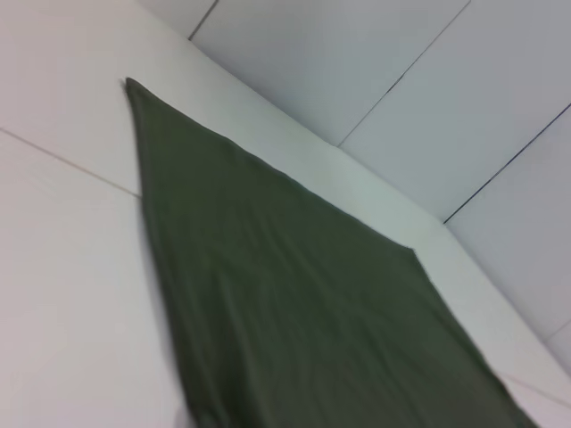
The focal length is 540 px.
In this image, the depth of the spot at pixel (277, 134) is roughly 87 centimetres.
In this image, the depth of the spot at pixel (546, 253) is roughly 113 centimetres.
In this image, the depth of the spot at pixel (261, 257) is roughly 49 centimetres.
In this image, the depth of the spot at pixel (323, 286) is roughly 54 centimetres.
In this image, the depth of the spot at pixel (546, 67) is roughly 114 centimetres.
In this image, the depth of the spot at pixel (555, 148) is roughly 120 centimetres.
